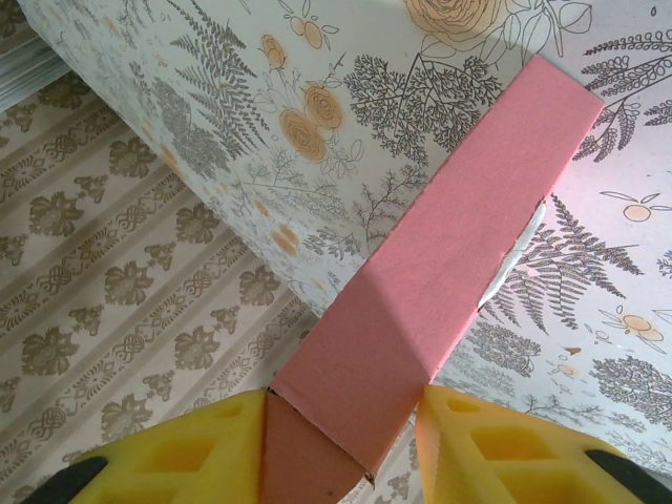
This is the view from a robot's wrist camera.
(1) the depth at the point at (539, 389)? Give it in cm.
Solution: About 30.1 centimetres.
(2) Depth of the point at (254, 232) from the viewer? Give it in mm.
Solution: About 519 millimetres.
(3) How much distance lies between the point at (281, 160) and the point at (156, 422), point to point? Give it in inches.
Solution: About 19.1 inches.
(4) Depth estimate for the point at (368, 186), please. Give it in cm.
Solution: About 25.8 centimetres.
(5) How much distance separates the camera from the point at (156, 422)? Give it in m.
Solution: About 0.599 metres.
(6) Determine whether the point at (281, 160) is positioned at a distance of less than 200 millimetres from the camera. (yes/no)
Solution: No.
